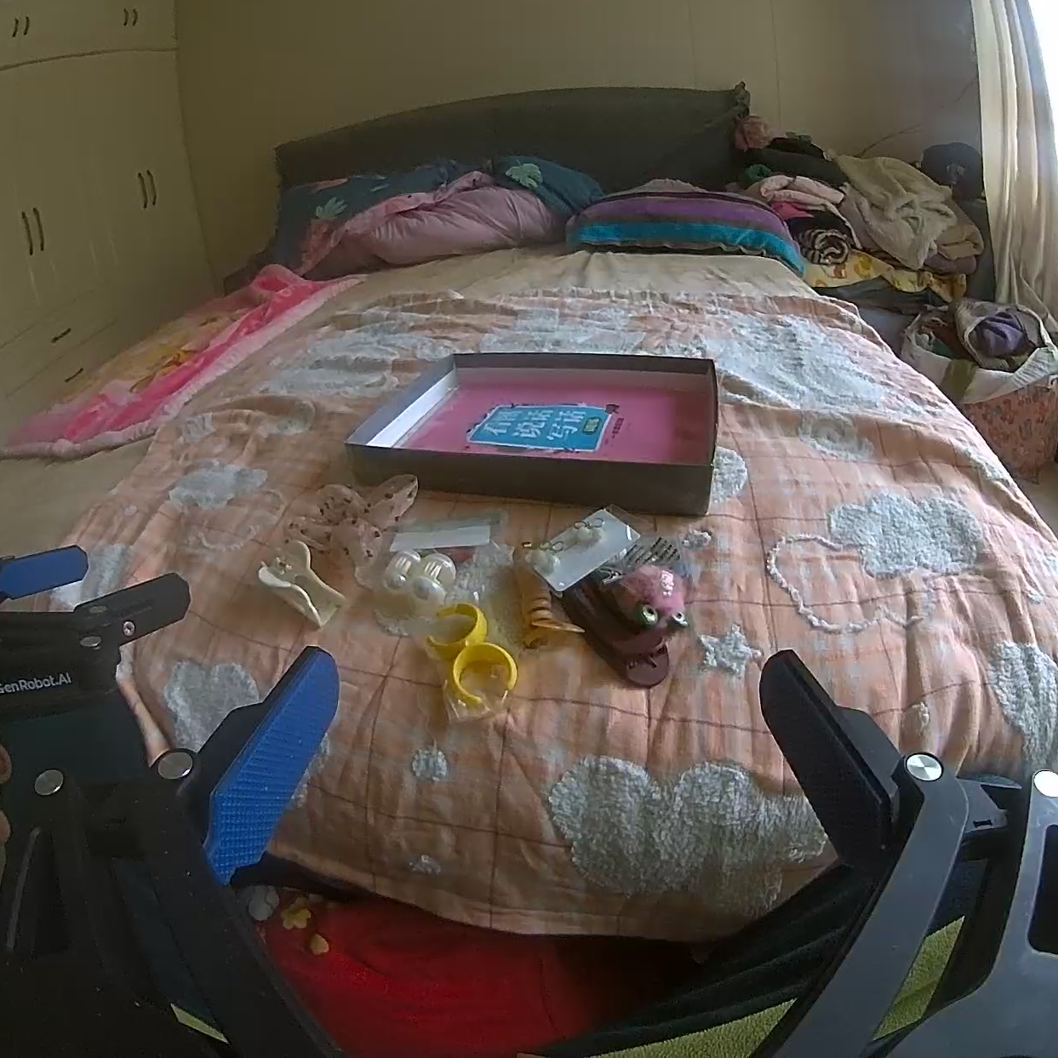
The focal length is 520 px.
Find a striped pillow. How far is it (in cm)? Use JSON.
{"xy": [636, 218], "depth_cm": 120.8}
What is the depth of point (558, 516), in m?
0.385
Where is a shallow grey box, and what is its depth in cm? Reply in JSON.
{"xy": [645, 487], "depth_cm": 36.4}
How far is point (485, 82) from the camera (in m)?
1.755
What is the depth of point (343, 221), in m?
1.262
